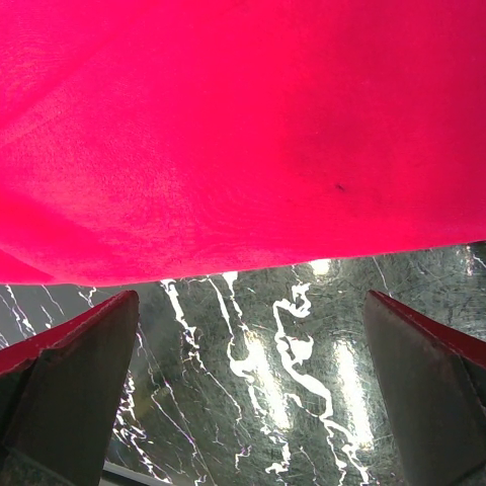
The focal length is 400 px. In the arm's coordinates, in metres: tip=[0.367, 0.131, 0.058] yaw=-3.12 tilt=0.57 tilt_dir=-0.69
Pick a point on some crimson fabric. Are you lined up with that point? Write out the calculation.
Crimson fabric: pixel (115, 141)
Going straight down, the gripper lands at: (289, 249)
Gap right in the image ≈ -0.091 m
Gap up in the image ≈ 0.042 m
Image right, in the arm's axes = (cos(yaw), sin(yaw)) = (cos(-3.12), sin(-3.12)) = (-1.000, -0.022)
Image up, in the arm's axes = (-sin(yaw), cos(yaw)) = (0.022, -1.000)
Move = gap right * image right + gap up * image up = -0.091 * (-1.000, -0.022) + 0.042 * (0.022, -1.000) = (0.092, -0.040) m
New position = tip + move = (0.367, 0.131) + (0.092, -0.040) = (0.459, 0.091) m
Length of the move = sqrt(0.092^2 + (-0.040)^2) = 0.100 m
Lined up (within 0.02 m)? 0.100 >= 0.02, so no
